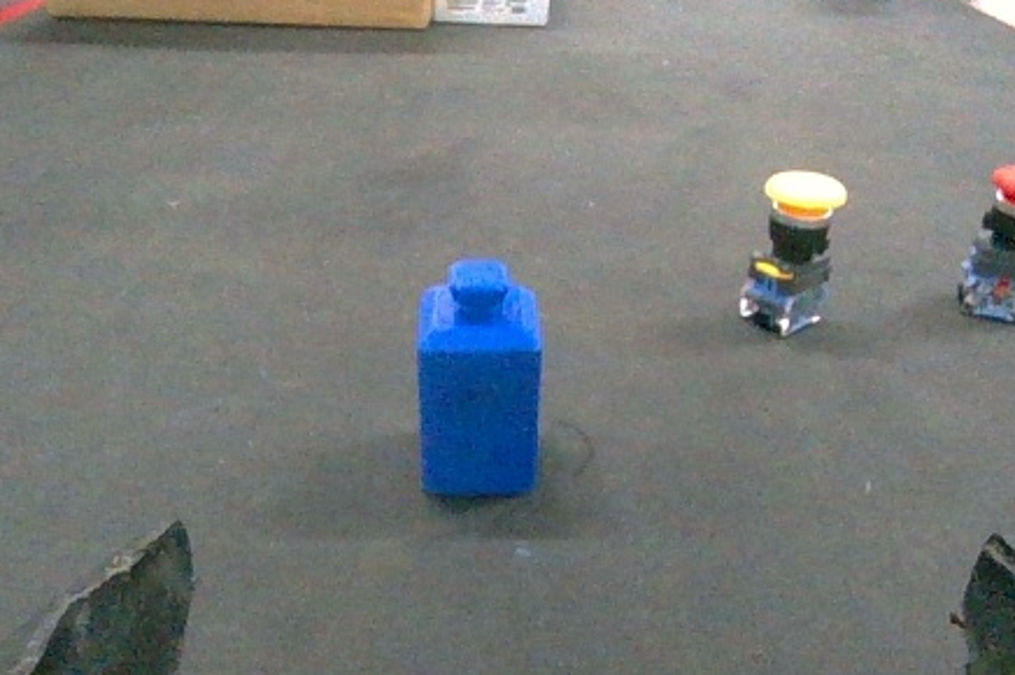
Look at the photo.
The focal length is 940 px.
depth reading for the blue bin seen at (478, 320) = 35 centimeters.
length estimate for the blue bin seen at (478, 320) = 9 centimeters.
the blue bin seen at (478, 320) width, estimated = 4 centimeters.
